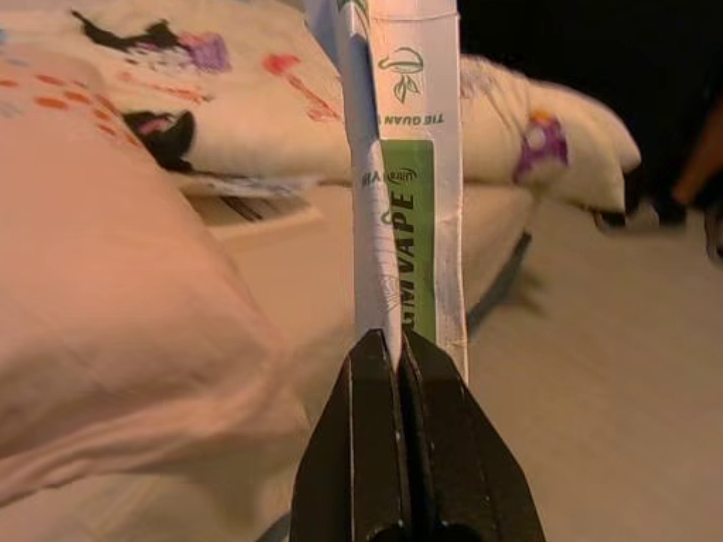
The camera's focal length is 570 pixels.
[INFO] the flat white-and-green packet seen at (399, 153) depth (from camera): 14.1 cm
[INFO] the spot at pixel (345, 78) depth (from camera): 13.1 cm
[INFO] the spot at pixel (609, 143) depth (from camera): 94.6 cm
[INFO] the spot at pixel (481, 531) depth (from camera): 6.6 cm
